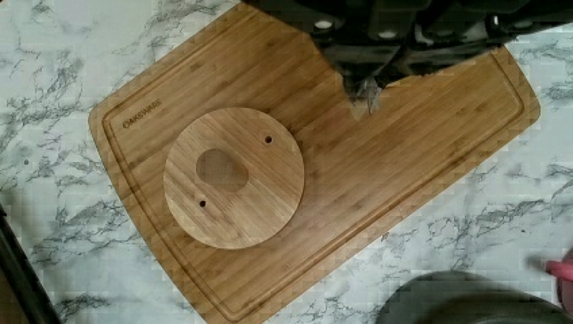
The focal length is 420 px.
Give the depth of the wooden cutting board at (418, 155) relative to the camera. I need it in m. 0.42
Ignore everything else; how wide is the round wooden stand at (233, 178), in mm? 138
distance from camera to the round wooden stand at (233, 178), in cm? 36
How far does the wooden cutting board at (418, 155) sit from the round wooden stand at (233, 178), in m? 0.19
